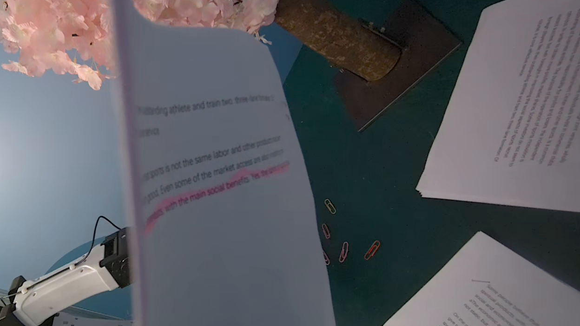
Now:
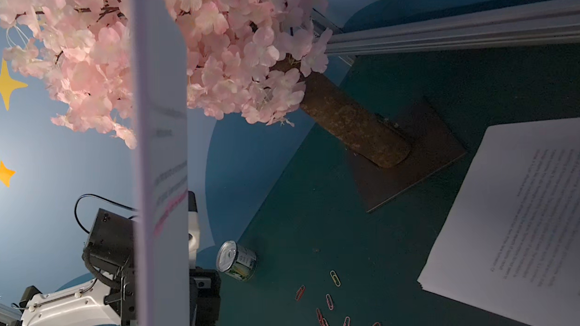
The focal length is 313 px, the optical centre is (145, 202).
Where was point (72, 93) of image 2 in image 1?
[18, 28]
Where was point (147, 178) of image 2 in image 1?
moved
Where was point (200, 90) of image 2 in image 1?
[159, 4]
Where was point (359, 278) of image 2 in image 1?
[355, 200]
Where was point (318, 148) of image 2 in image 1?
[303, 78]
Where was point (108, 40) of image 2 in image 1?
out of view
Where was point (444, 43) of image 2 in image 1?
out of view
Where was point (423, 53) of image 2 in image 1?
out of view
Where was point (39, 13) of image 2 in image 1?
out of view
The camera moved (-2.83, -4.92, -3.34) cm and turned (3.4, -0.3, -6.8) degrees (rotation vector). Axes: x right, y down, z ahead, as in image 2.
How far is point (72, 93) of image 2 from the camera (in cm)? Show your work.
In image 1: (18, 28)
Lens distortion: small, but non-square pixels can throw off triangulation
Depth ≈ 41.5 cm
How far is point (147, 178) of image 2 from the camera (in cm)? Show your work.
In image 1: it moved, so can't triangulate
Depth ≈ 7.2 cm
